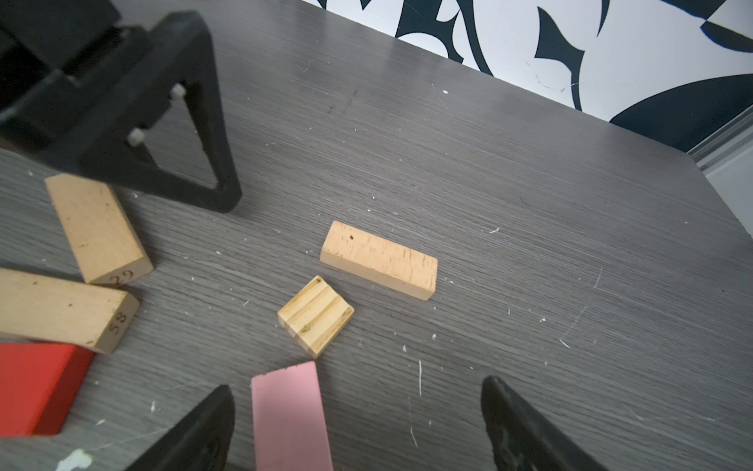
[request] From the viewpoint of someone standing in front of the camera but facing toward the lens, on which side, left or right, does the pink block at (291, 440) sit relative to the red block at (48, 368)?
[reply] Left.
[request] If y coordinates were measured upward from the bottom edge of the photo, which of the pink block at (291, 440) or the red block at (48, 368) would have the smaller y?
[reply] The pink block.
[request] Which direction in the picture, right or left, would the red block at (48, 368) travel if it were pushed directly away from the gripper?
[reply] Left.
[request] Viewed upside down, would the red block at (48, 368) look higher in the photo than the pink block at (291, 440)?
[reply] No.
